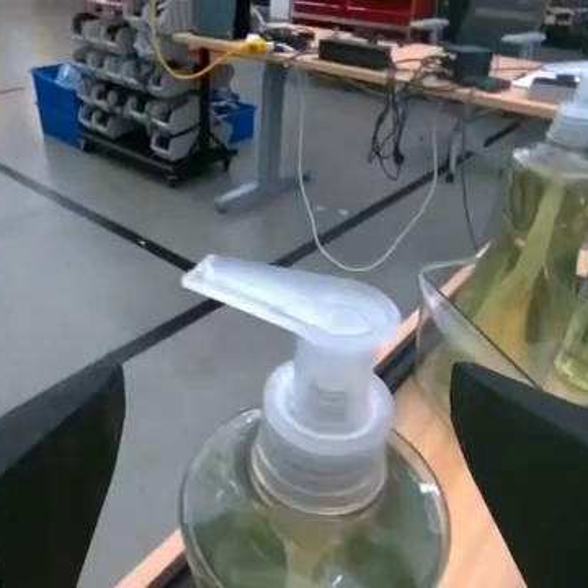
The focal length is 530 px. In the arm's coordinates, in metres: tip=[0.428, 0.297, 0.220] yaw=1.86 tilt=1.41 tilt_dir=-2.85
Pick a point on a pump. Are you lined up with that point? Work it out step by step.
Pump: pixel (288, 311)
Going straight down, the gripper lands at: (293, 391)
Gap right in the image ~ -0.003 m
Gap up in the image ~ -0.002 m
Image right, in the arm's axes = (cos(yaw), sin(yaw)) = (cos(1.86), sin(1.86)) = (-0.285, 0.958)
Image up, in the arm's axes = (-sin(yaw), cos(yaw)) = (-0.958, -0.285)
Move = gap right * image right + gap up * image up = -0.003 * (-0.285, 0.958) + (-0.002) * (-0.958, -0.285) = (0.003, -0.002) m
New position = tip + move = (0.428, 0.297) + (0.003, -0.002) = (0.431, 0.295) m
Length of the move = sqrt(0.003**2 + (-0.002)**2) = 0.004 m
Lined up (within 0.02 m)? 0.004 < 0.02, so yes
